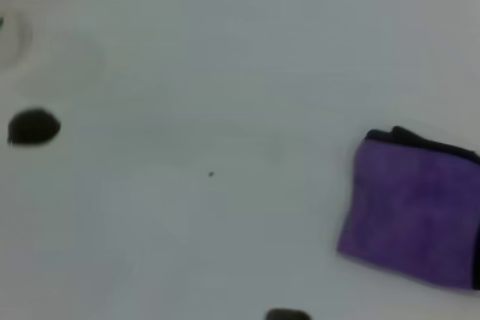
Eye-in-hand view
required jaw opening for the stain - 2 in.
estimated depth of the rag - 22 in.
the stain observed depth - 25 in.
